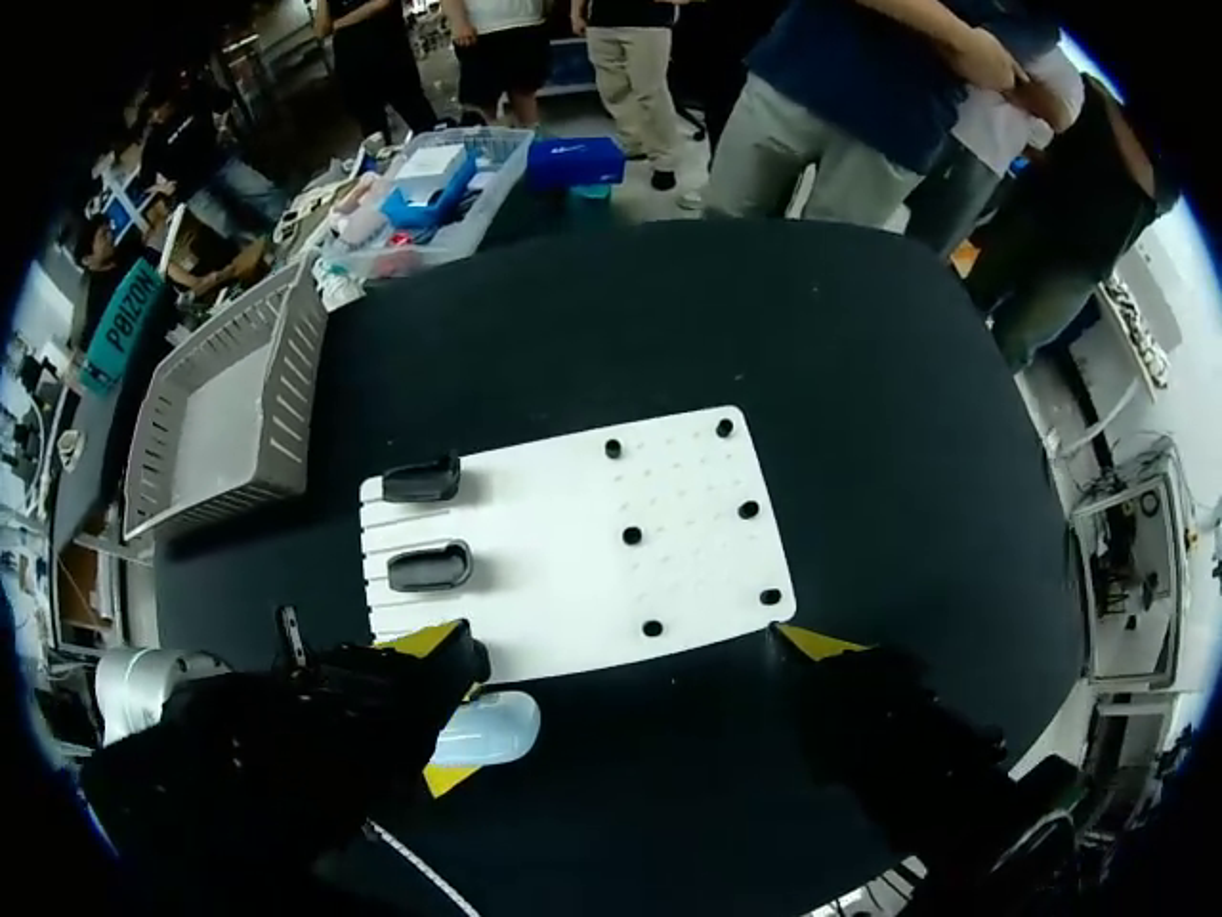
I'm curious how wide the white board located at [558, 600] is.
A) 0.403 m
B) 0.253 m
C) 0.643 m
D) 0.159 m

D

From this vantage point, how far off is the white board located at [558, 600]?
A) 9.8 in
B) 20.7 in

A

